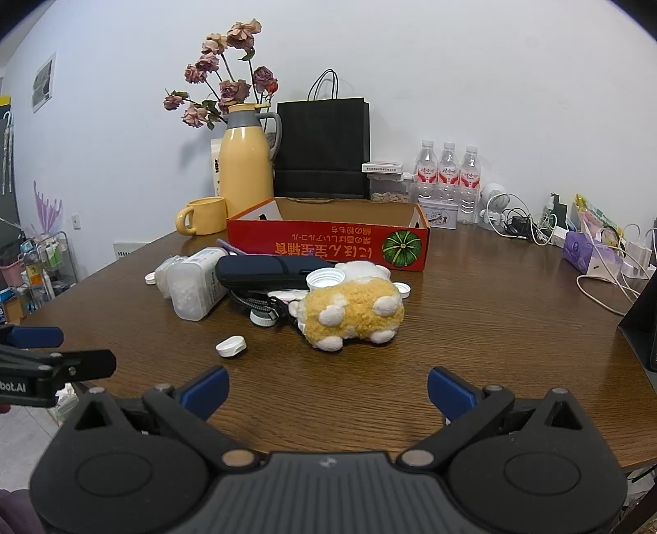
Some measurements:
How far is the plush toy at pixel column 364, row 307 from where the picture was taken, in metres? 0.274 metres
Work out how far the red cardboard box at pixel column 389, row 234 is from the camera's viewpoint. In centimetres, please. 43.7 centimetres
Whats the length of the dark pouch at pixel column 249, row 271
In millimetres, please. 103 millimetres
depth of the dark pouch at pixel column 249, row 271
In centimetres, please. 31.5 centimetres
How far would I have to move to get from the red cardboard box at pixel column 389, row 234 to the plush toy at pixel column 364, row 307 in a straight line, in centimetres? 19.9 centimetres
